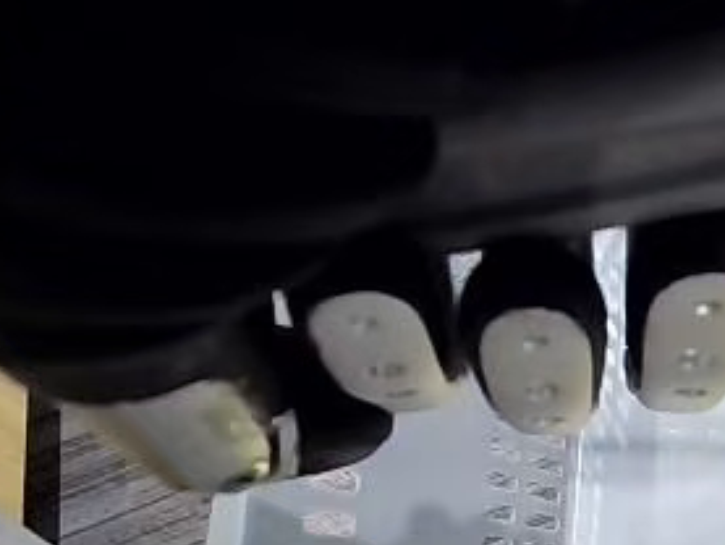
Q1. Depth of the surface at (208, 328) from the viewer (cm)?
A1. 7.6cm

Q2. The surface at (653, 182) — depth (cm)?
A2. 6.4cm

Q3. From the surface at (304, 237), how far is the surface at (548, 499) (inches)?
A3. 11.0in

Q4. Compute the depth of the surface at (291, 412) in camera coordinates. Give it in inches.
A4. 3.7in

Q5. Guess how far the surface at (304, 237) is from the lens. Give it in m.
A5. 0.068m

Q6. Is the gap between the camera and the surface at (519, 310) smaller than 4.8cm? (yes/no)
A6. No

